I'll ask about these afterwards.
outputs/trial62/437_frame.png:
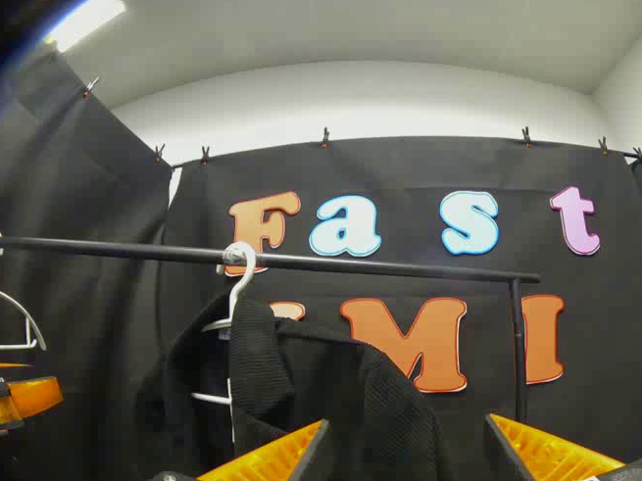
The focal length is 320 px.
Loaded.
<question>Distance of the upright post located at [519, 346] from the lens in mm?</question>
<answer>404 millimeters.</answer>
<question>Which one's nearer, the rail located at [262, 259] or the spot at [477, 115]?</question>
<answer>The rail located at [262, 259].</answer>
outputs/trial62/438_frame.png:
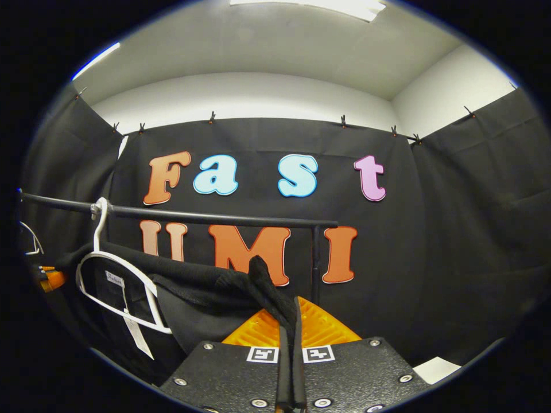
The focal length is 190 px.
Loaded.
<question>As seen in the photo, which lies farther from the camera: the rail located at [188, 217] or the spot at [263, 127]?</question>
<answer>The spot at [263, 127].</answer>
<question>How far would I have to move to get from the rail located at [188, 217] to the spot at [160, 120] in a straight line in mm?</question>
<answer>2152 millimeters.</answer>
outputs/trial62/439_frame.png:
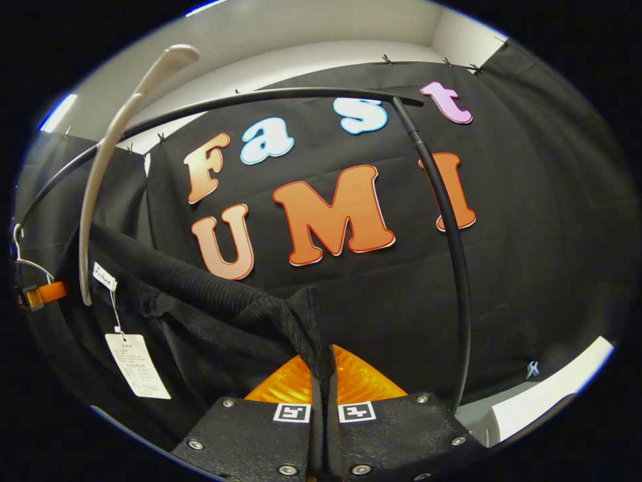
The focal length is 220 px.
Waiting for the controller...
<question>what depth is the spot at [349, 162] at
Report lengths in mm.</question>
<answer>714 millimeters.</answer>
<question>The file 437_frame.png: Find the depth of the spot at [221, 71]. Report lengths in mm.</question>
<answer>2758 millimeters.</answer>
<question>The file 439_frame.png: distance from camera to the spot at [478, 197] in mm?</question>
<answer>616 millimeters.</answer>
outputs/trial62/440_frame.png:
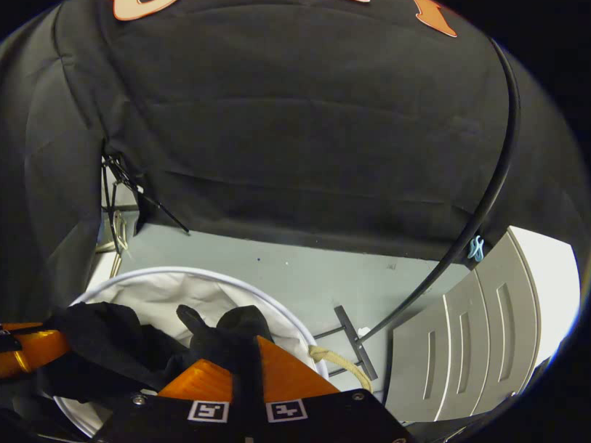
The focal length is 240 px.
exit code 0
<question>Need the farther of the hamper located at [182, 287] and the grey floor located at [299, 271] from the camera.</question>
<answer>The grey floor.</answer>
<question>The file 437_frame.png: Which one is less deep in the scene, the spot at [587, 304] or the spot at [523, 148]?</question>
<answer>The spot at [587, 304].</answer>
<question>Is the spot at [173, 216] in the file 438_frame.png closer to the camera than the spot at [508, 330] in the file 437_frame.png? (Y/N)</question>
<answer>Y.</answer>
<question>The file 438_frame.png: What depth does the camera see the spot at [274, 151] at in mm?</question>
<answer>980 millimeters.</answer>
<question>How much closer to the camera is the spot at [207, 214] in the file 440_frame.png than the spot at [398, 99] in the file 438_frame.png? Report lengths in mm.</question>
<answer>1100 millimeters.</answer>
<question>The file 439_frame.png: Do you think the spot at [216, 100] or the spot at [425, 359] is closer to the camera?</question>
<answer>The spot at [216, 100].</answer>
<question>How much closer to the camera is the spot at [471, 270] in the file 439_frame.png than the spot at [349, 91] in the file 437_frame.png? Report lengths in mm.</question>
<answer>1701 millimeters.</answer>
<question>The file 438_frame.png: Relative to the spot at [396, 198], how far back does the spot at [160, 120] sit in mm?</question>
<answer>718 millimeters.</answer>
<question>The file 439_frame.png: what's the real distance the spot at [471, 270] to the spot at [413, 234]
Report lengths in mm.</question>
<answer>281 millimeters.</answer>
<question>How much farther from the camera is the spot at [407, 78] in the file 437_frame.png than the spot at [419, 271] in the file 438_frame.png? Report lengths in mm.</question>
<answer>1659 millimeters.</answer>
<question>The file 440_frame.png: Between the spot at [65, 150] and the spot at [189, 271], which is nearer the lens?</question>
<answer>The spot at [189, 271].</answer>
